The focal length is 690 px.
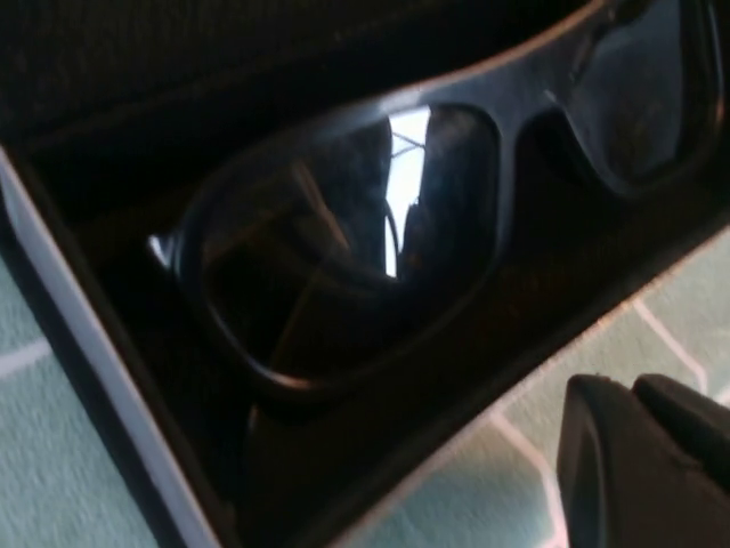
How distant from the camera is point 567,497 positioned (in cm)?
11.1

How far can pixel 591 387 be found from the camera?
0.349ft

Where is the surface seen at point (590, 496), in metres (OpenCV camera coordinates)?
(0.032, 0.030, 0.097)

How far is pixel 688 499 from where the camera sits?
75mm

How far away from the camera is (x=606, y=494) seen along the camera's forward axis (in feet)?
0.26

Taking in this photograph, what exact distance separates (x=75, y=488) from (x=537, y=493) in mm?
87

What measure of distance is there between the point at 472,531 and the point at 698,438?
0.183ft

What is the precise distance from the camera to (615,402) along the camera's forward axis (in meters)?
0.10

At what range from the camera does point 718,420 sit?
95 millimetres

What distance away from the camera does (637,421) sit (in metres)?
0.09

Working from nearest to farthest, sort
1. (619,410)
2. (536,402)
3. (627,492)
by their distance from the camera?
(627,492)
(619,410)
(536,402)

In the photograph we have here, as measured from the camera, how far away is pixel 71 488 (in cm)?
11.2

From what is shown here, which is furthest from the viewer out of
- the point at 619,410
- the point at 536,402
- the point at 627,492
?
the point at 536,402

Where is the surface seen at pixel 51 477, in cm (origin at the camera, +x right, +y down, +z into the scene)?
(-5.0, 3.1, 11.2)

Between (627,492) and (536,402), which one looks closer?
(627,492)

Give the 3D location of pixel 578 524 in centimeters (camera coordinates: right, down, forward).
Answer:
(3.3, 3.6, 10.4)

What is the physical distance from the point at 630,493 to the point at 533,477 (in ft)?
0.21

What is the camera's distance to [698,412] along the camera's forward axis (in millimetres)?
97

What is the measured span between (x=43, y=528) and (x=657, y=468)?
0.298 ft

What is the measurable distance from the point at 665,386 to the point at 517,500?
0.04 metres
